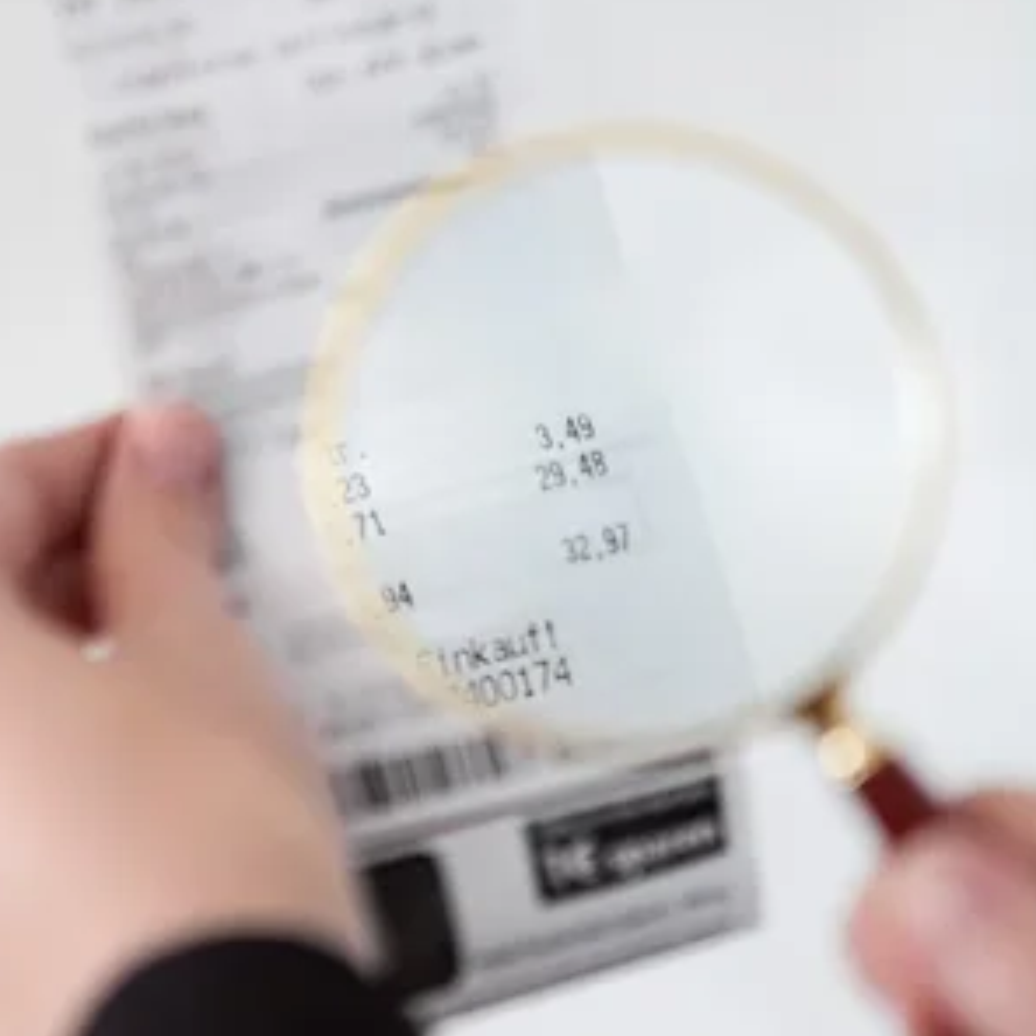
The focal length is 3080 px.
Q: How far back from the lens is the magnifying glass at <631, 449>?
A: The magnifying glass at <631, 449> sits about 17.5 in away.
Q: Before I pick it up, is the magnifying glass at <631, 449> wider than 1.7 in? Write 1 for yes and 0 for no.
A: 1
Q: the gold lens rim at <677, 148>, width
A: About 3.7 in across.
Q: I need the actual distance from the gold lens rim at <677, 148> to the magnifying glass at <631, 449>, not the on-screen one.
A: My estimate is 1.8 in.
